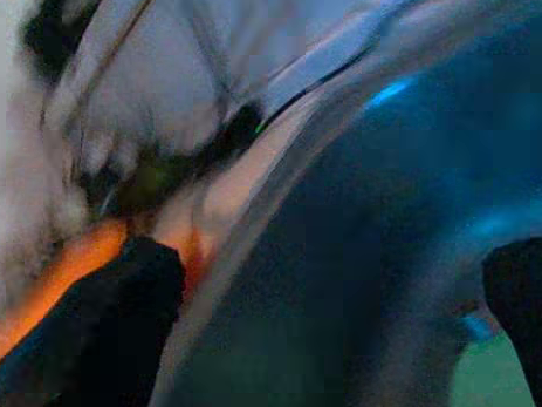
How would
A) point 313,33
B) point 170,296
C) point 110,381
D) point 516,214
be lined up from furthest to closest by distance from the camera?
point 313,33 → point 516,214 → point 170,296 → point 110,381

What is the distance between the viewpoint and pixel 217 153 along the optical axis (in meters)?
0.60

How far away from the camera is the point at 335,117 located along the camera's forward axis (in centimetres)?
41.1

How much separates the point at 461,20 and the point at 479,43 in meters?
0.04

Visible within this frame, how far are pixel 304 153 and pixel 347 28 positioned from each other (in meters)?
0.15

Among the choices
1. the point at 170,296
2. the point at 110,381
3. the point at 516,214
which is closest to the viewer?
the point at 110,381

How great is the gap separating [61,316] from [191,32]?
54.2cm

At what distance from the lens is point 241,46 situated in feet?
1.80

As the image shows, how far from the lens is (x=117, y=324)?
7.4cm

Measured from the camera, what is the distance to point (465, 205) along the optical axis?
1.259 feet

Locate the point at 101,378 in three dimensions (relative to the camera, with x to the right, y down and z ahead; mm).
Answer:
(-24, 25, 67)

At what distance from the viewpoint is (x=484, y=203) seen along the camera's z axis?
377mm

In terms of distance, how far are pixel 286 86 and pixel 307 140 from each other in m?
0.15

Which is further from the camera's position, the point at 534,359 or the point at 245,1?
the point at 245,1

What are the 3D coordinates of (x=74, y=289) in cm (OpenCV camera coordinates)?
(-3.2, 1.4, 7.8)

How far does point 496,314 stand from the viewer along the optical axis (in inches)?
3.62

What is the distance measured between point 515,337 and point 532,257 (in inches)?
0.62

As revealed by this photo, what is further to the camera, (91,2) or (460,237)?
(91,2)

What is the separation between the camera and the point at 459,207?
15.19 inches

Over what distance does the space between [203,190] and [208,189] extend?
0.02m

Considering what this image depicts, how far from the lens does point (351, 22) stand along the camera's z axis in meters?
0.47

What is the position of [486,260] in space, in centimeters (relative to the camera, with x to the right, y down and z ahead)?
(4.7, 1.2, 9.8)
